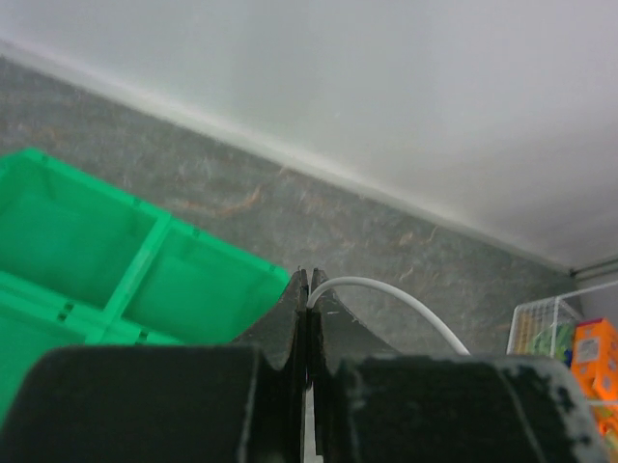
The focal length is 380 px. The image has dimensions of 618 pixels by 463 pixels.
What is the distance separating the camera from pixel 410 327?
0.575m

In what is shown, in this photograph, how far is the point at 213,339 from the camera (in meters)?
0.432

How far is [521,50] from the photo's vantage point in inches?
16.43

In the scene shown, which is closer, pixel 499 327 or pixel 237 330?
pixel 237 330

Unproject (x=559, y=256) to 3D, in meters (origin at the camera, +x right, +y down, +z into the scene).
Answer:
(0.543, 0.053, 0.833)

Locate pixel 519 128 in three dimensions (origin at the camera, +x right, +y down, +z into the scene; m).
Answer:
(0.282, -0.143, 0.516)

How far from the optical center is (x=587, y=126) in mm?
503

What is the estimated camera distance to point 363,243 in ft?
1.951

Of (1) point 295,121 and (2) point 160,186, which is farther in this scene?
(1) point 295,121

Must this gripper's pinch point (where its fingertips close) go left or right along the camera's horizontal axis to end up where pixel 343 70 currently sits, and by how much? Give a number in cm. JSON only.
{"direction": "right", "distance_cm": 3.7}

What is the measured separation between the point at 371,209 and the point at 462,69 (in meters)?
0.255

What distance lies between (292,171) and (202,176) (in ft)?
0.457

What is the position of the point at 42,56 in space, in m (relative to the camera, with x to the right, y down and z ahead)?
(-0.341, -0.220, 0.468)

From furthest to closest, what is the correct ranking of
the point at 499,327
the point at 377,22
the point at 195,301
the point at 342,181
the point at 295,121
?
the point at 499,327
the point at 342,181
the point at 295,121
the point at 195,301
the point at 377,22

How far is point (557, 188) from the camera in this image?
62.6cm

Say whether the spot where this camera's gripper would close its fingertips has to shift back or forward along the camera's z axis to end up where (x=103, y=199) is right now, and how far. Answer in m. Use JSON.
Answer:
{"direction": "forward", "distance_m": 0.218}

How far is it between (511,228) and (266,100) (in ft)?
1.775

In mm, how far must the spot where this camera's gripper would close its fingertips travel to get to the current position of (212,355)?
116

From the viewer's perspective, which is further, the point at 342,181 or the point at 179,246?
the point at 342,181

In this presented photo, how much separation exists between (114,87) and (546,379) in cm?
58.1

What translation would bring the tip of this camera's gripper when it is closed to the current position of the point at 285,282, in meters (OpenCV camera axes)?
(-0.031, 0.036, 0.274)

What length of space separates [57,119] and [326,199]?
36.7 centimetres

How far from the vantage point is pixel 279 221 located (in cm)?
53.7

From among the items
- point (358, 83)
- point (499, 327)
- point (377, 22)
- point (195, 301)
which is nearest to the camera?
point (377, 22)

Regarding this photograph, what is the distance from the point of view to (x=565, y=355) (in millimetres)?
610

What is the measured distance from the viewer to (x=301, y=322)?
0.321 ft

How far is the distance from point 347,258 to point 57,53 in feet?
1.525
